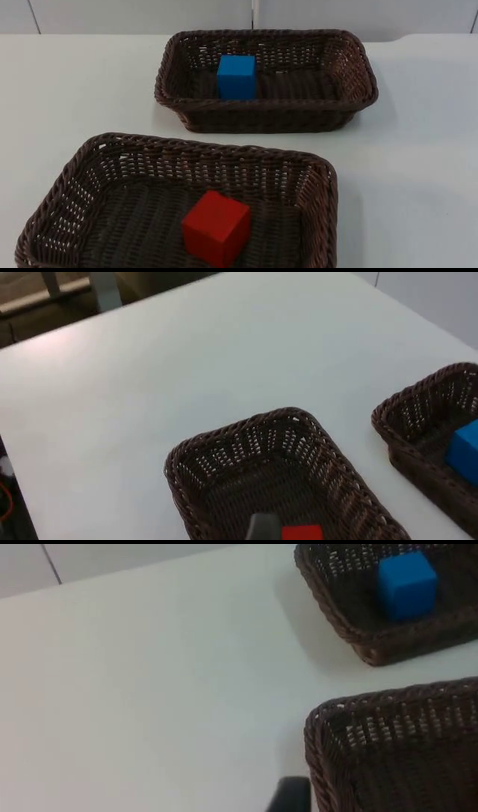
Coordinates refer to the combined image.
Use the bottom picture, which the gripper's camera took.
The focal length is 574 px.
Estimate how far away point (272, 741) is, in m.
0.56
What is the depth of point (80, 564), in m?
0.73
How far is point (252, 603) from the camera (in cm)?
70.0
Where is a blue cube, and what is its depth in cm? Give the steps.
Location: (405, 584)
Opposite edges: (379, 591), (437, 581)
Size in pixels = √((437 - 379)² + (591 - 581)²) = 59 px
Actual size ≈ 6.4 cm
Distance = focal length · actual size / size in pixels = 574 · 6.4 / 59 = 62.3 cm
